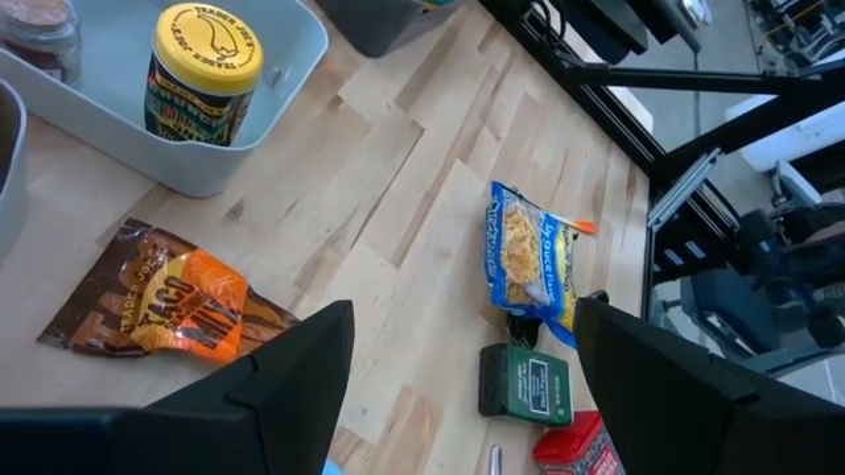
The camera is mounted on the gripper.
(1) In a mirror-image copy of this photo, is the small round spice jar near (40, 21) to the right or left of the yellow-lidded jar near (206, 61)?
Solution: right
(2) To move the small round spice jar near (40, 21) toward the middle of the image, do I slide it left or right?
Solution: right
